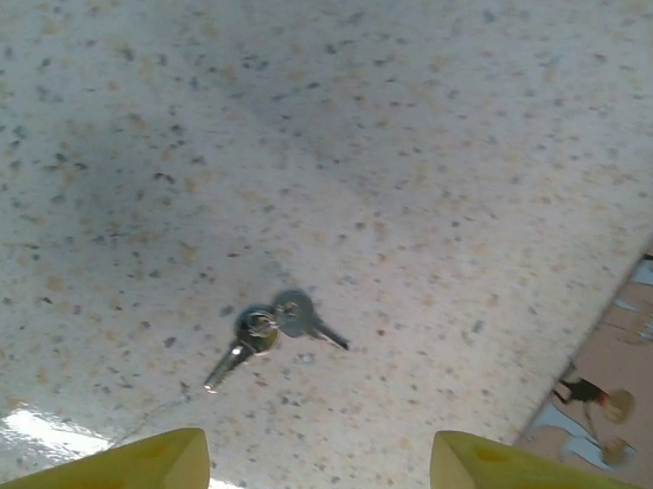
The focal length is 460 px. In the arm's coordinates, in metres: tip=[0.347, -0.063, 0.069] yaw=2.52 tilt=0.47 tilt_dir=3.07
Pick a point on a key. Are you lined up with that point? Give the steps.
Key: pixel (295, 314)
Where the gripper would land: (248, 354)
Error right in the image: about 0.015 m
Error up in the image: about 0.011 m
Image right, in the arm's axes = (cos(yaw), sin(yaw)) = (cos(2.52), sin(2.52)) = (-0.813, 0.582)
Image up, in the arm's axes = (-sin(yaw), cos(yaw)) = (-0.582, -0.813)
Move = error right * image right + error up * image up = 0.015 * (-0.813, 0.582) + 0.011 * (-0.582, -0.813) = (-0.019, 0.000) m
New position = tip + move = (0.347, -0.063) + (-0.019, 0.000) = (0.328, -0.063) m
Length of the move = sqrt((-0.019)^2 + 0.000^2) = 0.019 m
Lined up (within 0.02 m)? 0.019 < 0.02, so yes
